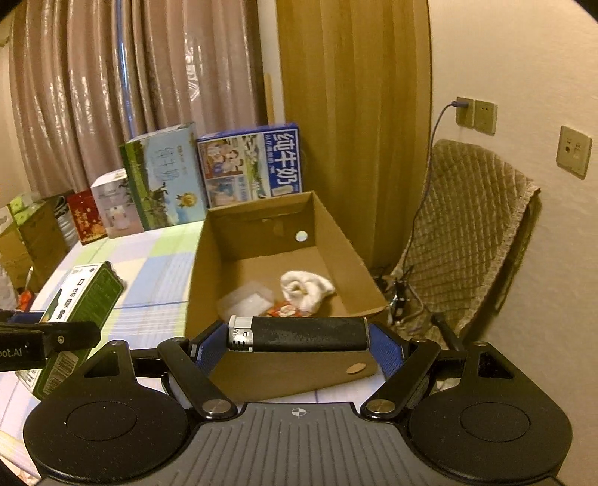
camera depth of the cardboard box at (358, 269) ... 0.344 metres.
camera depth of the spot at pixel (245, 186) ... 0.751 metres.
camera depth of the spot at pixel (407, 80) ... 0.711 metres.
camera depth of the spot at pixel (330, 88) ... 0.706 metres.
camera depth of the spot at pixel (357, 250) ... 1.043 metres.
